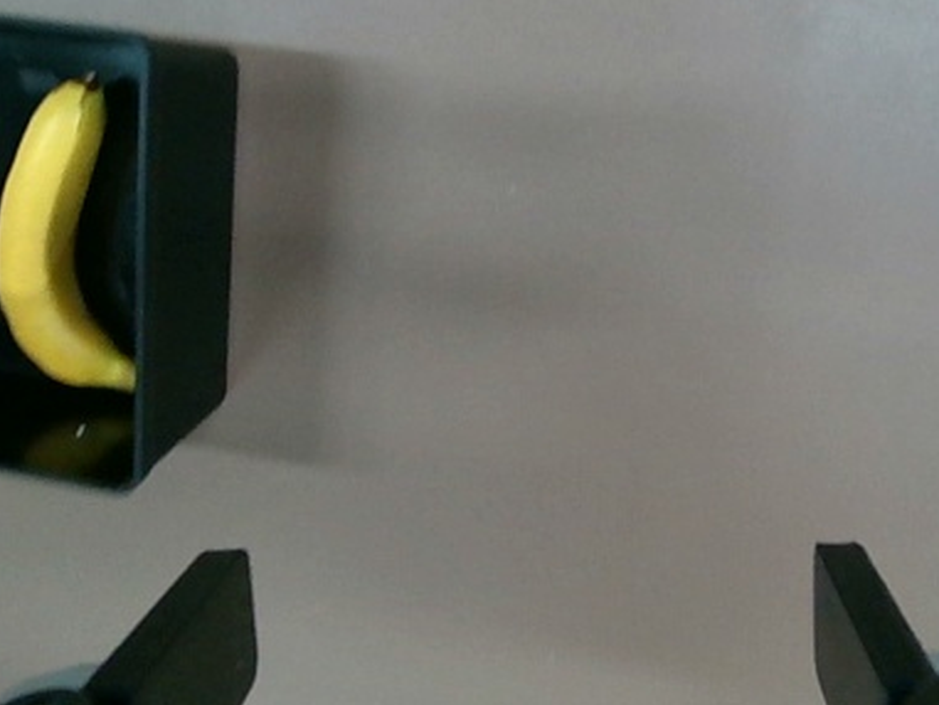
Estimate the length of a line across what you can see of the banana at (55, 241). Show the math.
Real size ≈ 16.3 cm
Edges: (40, 105), (71, 384)
Size in pixels = √((71 - 40)² + (384 - 105)²) = 281 px
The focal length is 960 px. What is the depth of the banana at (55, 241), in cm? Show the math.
Depth = focal length · real size / size in pixels = 960 · 16.3 / 281 = 55.7 cm
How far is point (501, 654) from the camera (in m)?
0.59
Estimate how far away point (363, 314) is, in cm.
56.7
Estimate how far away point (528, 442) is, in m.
0.56
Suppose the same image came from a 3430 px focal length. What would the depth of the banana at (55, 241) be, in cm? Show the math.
Depth = focal length · real size / size in pixels = 3430 · 16.3 / 281 = 199.0 cm
